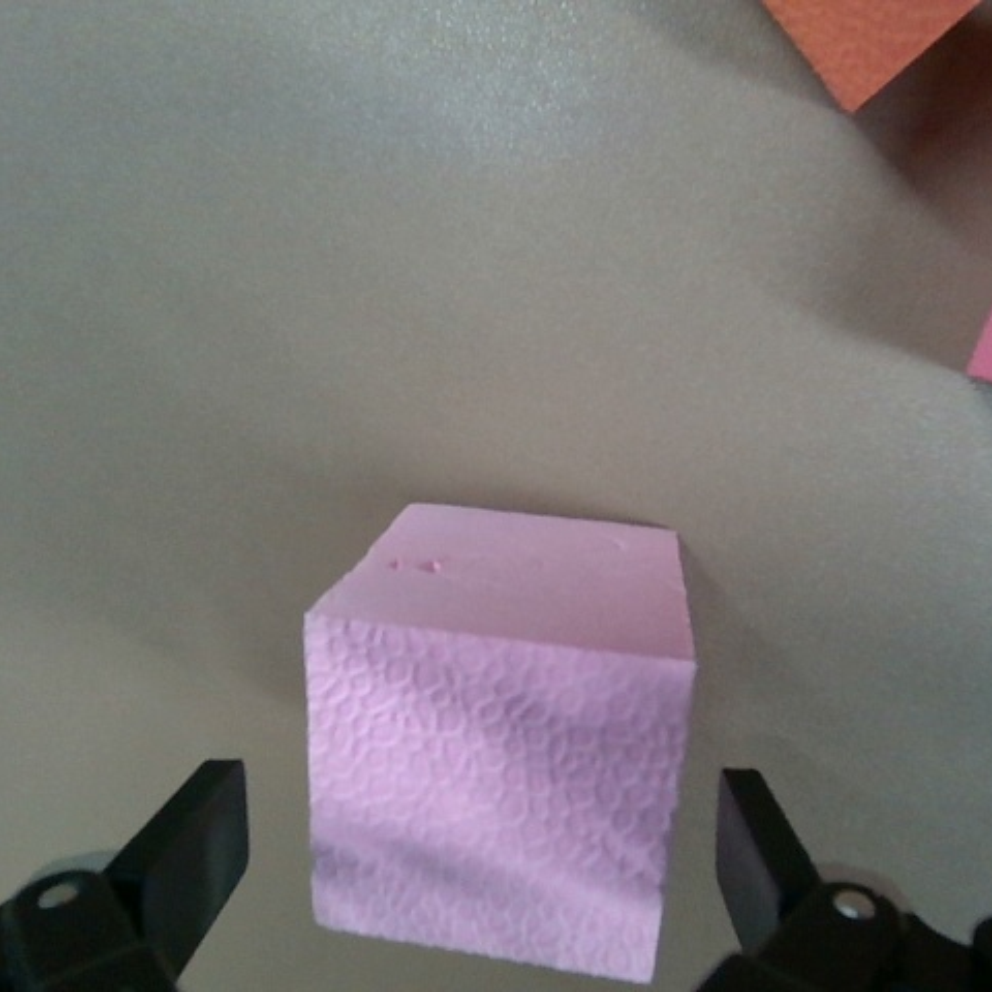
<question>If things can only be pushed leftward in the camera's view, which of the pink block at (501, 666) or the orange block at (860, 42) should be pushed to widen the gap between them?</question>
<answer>the pink block</answer>
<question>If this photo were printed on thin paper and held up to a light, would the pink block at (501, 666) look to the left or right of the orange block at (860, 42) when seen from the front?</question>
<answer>left</answer>
